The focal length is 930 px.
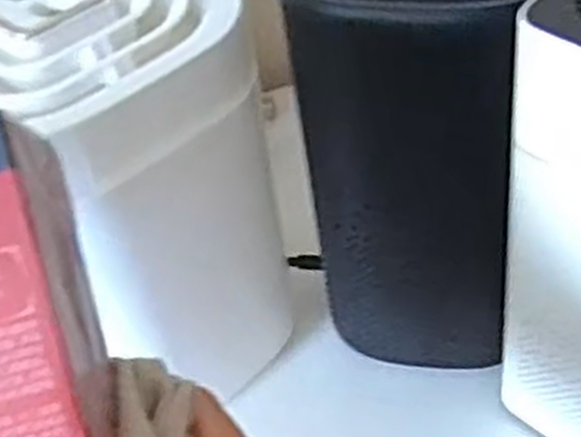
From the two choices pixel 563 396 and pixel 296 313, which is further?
pixel 296 313

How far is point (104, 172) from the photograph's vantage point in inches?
13.85

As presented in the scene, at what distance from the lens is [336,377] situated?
18.95 inches

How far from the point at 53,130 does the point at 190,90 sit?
6.0cm

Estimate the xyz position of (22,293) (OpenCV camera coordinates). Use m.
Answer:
(-0.061, 0.018, 0.221)

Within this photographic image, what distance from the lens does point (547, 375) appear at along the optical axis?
403 mm

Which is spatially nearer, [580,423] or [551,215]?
[551,215]

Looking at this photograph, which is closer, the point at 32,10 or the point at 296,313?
the point at 32,10

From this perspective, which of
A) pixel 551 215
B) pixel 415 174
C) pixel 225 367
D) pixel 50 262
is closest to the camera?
pixel 50 262

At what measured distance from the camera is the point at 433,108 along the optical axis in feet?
1.183

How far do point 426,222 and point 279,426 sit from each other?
145 millimetres

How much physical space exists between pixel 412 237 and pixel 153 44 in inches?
5.38

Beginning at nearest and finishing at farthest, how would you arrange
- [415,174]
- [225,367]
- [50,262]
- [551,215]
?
[50,262] → [551,215] → [415,174] → [225,367]

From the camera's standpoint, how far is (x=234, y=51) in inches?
14.94

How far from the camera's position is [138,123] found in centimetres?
35.5

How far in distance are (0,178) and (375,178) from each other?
20.8 cm

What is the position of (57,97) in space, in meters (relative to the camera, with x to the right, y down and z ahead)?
(-0.082, -0.043, 0.346)

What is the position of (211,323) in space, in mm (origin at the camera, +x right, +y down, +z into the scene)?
(-38, 52, 457)

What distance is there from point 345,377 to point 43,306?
0.279m

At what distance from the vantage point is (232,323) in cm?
46.7

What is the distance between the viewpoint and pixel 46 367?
22.1 centimetres

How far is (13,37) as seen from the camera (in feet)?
1.204

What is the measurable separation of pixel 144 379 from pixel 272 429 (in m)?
0.215
